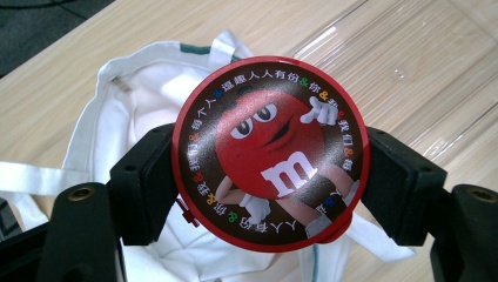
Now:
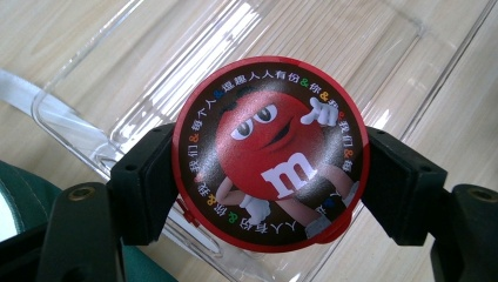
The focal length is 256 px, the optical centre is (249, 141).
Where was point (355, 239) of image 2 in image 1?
hidden
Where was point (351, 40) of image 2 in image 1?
[456, 58]
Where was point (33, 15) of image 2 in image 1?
[250, 12]
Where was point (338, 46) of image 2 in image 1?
[445, 60]
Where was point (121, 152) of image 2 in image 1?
hidden
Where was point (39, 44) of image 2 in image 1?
[251, 28]
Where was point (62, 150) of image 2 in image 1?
hidden
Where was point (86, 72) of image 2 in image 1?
[276, 49]
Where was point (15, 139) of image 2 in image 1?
hidden
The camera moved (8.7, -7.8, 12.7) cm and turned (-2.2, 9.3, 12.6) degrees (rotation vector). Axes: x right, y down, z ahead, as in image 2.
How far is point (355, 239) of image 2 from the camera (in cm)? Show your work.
In image 1: hidden, so can't triangulate
Depth ~ 20.0 cm
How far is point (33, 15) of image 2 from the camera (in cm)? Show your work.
In image 1: (250, 12)
Lens distortion: small
Corrected for the turn = (250, 12) rotated by (2.2, -9.3, -12.6) degrees = (177, 4)
Disparity in x = 177 - 33 = 144 px
Pixels from centre = 177 - 249 = -72 px
Depth = (focal length * move right - pixels from centre * move ahead) / disparity = (256 * 8.7 - (-72) * 12.7) / 144 = (2227.2 - (-914.4)) / 144 = 3141.6 / 144 = 21.8 cm
